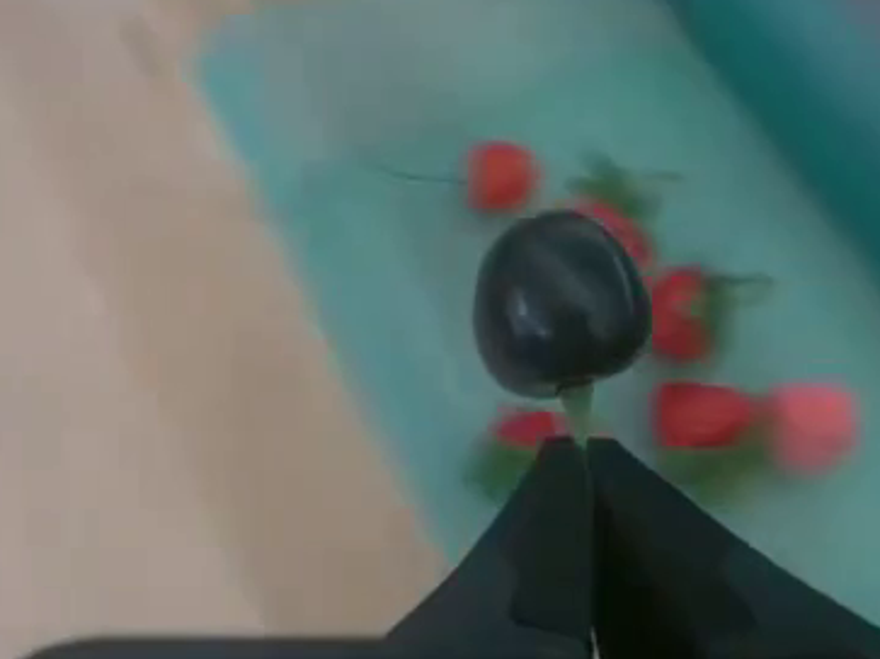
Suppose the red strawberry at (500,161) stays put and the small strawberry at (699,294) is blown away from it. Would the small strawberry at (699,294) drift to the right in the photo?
yes
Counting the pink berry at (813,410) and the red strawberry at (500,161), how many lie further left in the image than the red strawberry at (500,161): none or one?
none
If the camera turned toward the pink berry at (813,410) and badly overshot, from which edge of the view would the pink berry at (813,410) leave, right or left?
left
